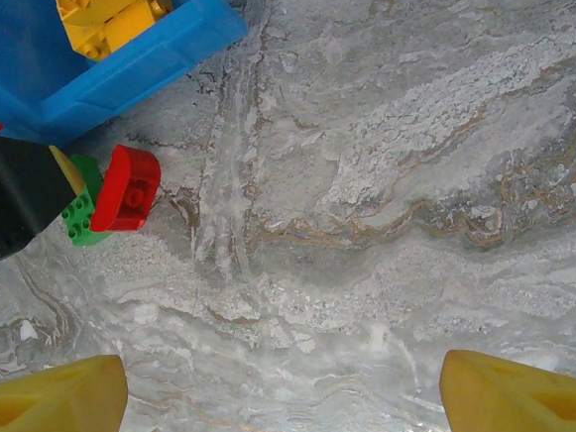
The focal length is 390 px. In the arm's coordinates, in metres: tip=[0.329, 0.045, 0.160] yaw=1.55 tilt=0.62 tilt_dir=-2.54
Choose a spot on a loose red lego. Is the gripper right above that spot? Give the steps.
Loose red lego: pixel (125, 190)
Spot straight below the gripper: (377, 295)
Error right in the image ≈ -0.162 m
Error up in the image ≈ 0.069 m
Image right, in the arm's axes = (cos(yaw), sin(yaw)) = (cos(1.55), sin(1.55)) = (0.021, 1.000)
Image up, in the arm's axes = (-sin(yaw), cos(yaw)) = (-1.000, 0.021)
Move = error right · image right + error up · image up = -0.162 · (0.021, 1.000) + 0.069 · (-1.000, 0.021) = (-0.072, -0.161) m
Goal = tip + move = (0.329, 0.045) + (-0.072, -0.161) = (0.257, -0.116) m
Distance to move = √((-0.072)² + (-0.161)²) = 0.176 m
Lined up (within 0.02 m)? 0.176 ≥ 0.02, so no
